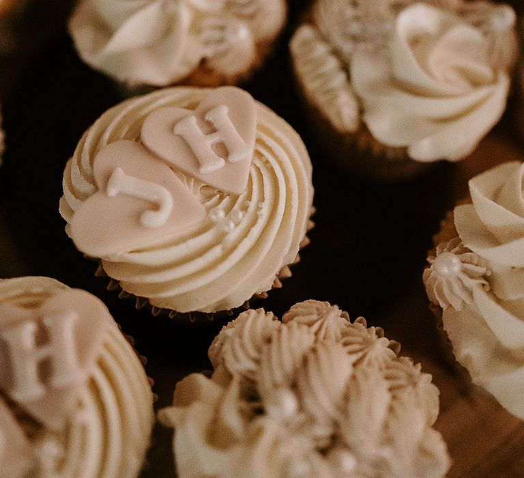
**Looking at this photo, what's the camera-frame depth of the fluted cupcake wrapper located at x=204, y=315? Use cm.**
28

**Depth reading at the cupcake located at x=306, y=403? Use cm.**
23

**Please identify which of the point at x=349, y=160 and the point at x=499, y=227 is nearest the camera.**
point at x=499, y=227

